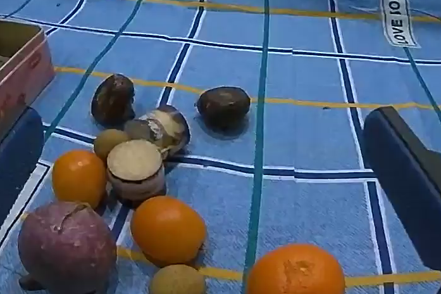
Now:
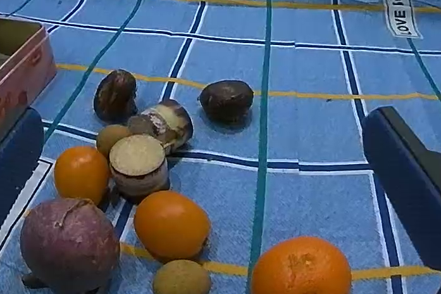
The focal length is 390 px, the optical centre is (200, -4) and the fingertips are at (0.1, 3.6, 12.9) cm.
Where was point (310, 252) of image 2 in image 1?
[306, 258]
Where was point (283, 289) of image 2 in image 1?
out of view
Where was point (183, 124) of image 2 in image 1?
[180, 130]
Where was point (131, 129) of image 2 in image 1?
[128, 134]
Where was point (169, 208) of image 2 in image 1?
[166, 212]
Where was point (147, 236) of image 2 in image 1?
[143, 240]
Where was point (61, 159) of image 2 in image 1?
[59, 163]
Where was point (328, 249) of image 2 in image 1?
[323, 256]
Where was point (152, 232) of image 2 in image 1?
[149, 236]
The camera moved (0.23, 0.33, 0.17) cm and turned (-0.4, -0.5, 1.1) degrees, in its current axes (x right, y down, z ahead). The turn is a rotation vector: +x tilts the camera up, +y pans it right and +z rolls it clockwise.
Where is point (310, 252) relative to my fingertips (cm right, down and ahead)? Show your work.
Match in image 1: (306, 258)
Lens distortion: too large to triangulate
Depth by eye ≈ 14.2 cm
Right of the camera ≈ 4.9 cm
Down from the camera ≈ 11.4 cm
Offset = (right, down, depth) − fingertips = (4.9, 11.4, 14.2) − (0.1, 3.6, 12.9) = (4.8, 7.8, 1.3) cm
Would closing now pinch that exact spot? no
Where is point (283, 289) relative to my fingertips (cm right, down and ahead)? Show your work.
Match in image 1: out of view, so can't triangulate
Depth by eye ≈ 12.8 cm
Right of the camera ≈ 3.5 cm
Down from the camera ≈ 12.4 cm
Offset = (right, down, depth) − fingertips = (3.5, 12.4, 12.8) − (0.1, 3.6, 12.9) = (3.4, 8.8, -0.1) cm
Would closing now pinch that exact spot? no
